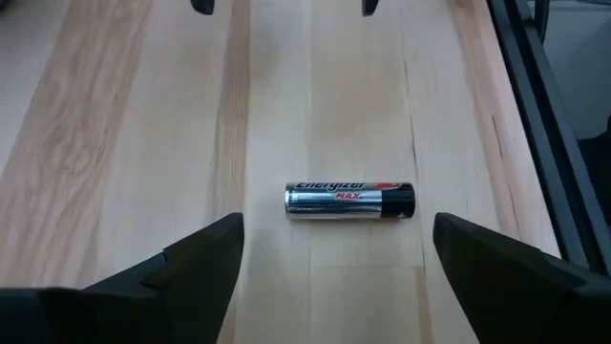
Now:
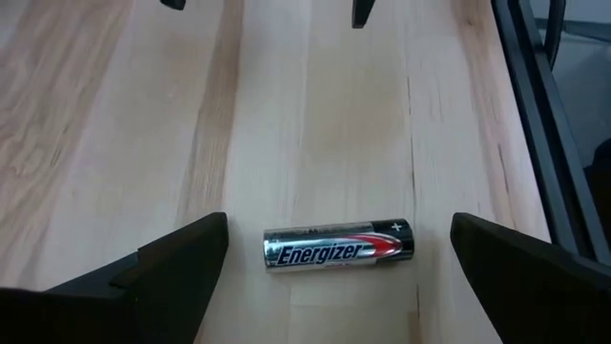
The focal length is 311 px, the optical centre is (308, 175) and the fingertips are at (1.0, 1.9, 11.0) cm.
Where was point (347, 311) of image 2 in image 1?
[360, 265]
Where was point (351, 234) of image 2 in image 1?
[360, 191]
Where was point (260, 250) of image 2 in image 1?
[281, 202]
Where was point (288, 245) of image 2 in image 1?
[306, 195]
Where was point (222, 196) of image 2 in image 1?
[245, 179]
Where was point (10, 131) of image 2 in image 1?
[60, 135]
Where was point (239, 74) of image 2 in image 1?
[250, 71]
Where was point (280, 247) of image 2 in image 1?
[299, 195]
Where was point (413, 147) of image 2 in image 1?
[413, 125]
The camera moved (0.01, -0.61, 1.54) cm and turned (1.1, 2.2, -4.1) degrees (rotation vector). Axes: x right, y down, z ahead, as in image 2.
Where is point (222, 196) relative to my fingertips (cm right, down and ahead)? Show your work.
Match in image 1: (245, 179)
Lens distortion: small
Without the rotation = (245, 179) rotated by (-1.1, -2.2, 4.1) degrees = (232, 180)
Parallax in y = 180 − 196 = -16 px
Pixels from centre = 180 − 175 = 5 px
Depth = (focal length × move down − pixels from centre × move ahead) ÷ parallax = (311 × (-0.61) − 5 × 1.54) ÷ (-16) = (-189.71 − 7.7) ÷ (-16) = -197.41 ÷ (-16) = 12.3 cm
Right of the camera = (x − centre x) × depth ÷ focal length = (222 − 308) × 12.3 ÷ 311 = -3.4 cm
Down from the camera = (y − centre y) × depth ÷ focal length = (196 − 175) × 12.3 ÷ 311 = 0.8 cm
From the fingertips = (right, down, depth) − fingertips = (-3.4, 0.8, 12.3) − (1.0, 1.9, 11.0) = (-4.4, -1.1, 1.3) cm
Between the fingers? no
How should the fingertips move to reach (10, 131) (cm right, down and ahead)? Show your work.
Match in image 1: (60, 135)
Lens distortion: small
Without the rotation = (60, 135) rotated by (-1.1, -2.2, 4.1) degrees = (44, 121)
Parallax in x = 44 − 10 = 34 px
Pixels from centre = 44 − 308 = -264 px
Depth = (focal length × move right − pixels from centre × move ahead) ÷ parallax = (311 × 0.01 − (-264) × 1.54) ÷ 34 = (3.11 − (-406.56)) ÷ 34 = 409.67 ÷ 34 = 12.0 cm
Right of the camera ≈ -11.7 cm
Down from the camera ≈ -1.7 cm
From the fingertips = (right, down, depth) − fingertips = (-11.7, -1.7, 12.0) − (1.0, 1.9, 11.0) = (-12.7, -3.6, 1.0) cm
Between the fingers? no
